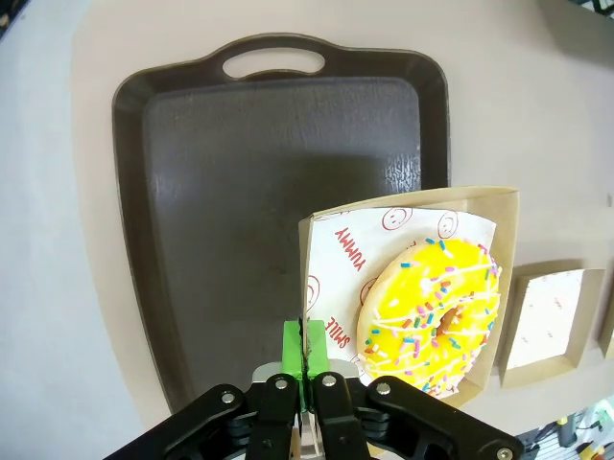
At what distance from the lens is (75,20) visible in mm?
258

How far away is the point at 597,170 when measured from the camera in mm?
298

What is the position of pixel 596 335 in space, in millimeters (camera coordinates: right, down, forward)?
(411, 144, 355)

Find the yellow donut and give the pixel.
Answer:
(432, 317)

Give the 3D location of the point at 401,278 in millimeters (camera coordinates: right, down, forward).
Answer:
(42, 19, 149)

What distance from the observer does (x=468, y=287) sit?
0.520 feet

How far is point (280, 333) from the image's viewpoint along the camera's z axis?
1.103 ft

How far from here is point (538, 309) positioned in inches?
13.37

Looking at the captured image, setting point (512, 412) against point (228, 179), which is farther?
point (512, 412)

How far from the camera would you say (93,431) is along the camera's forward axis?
388mm

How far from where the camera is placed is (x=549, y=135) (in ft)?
0.954

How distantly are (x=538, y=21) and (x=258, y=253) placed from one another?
1.263 ft

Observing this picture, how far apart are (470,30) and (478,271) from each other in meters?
0.251

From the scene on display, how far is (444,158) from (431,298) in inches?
6.33

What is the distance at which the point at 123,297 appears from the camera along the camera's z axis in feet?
1.079

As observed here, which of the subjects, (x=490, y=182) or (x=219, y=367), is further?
(x=219, y=367)

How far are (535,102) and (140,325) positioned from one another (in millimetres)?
477

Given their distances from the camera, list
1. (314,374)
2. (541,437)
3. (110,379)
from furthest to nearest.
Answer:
(541,437) → (110,379) → (314,374)
